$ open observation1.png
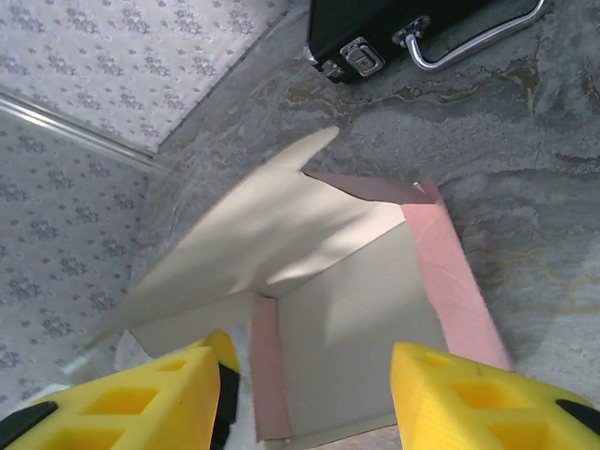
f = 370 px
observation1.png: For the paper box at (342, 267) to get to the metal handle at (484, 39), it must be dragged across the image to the right.
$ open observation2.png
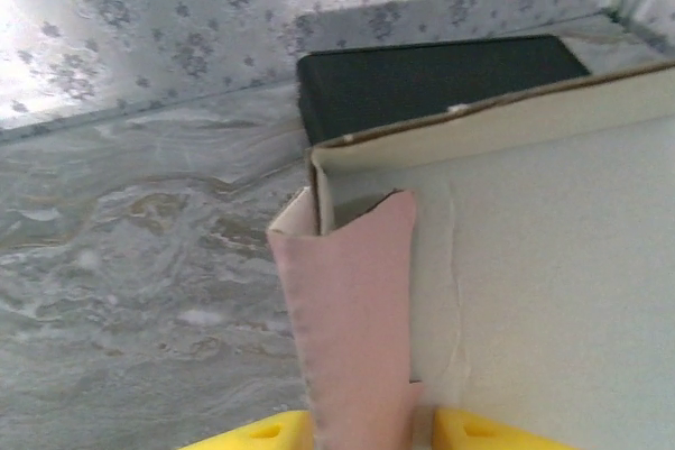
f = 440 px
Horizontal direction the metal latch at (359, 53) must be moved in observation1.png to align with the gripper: left.
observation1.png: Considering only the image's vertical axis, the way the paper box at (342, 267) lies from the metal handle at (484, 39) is down.
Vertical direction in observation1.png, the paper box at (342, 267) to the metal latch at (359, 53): up.
